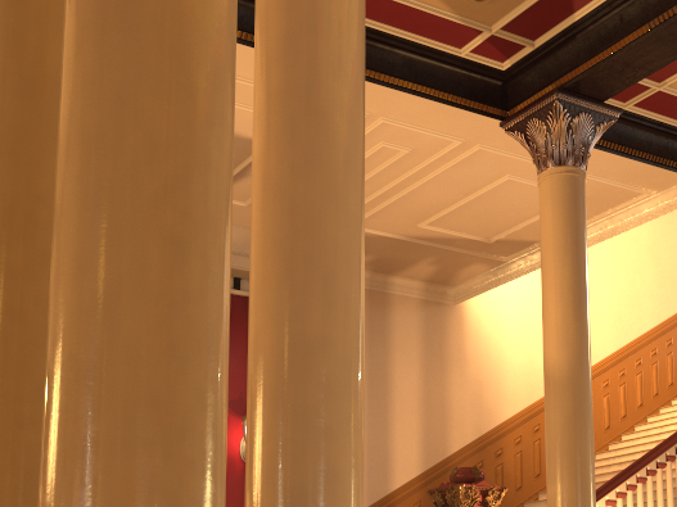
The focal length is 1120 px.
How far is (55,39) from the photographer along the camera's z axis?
307 centimetres

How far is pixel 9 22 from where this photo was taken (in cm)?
307

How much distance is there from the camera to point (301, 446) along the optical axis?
3104mm

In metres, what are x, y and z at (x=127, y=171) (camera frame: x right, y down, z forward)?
(-0.39, -0.15, 2.15)

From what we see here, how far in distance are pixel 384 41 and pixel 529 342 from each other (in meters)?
7.28

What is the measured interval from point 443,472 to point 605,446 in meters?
2.79

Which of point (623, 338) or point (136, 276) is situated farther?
point (623, 338)

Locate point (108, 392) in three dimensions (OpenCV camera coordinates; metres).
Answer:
(-0.41, 0.25, 2.00)

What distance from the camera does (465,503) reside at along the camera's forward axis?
8.70 meters

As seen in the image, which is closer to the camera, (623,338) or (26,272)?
(26,272)

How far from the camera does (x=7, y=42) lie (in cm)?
305

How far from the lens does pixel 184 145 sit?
7.20ft

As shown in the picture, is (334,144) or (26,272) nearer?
(26,272)

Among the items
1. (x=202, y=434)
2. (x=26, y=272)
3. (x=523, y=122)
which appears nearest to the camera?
(x=202, y=434)

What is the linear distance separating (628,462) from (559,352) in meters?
6.09

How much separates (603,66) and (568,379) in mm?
2220

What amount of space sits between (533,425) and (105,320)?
42.3 ft

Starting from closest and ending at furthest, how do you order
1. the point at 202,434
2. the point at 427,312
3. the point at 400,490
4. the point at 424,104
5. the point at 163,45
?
the point at 202,434 < the point at 163,45 < the point at 424,104 < the point at 400,490 < the point at 427,312

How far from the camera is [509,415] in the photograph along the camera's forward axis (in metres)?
14.3

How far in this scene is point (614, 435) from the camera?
1509cm

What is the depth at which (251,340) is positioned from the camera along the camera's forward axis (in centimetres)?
332

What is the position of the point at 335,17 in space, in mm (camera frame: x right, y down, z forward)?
(-15, -703, 3572)

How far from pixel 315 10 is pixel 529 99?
5468mm
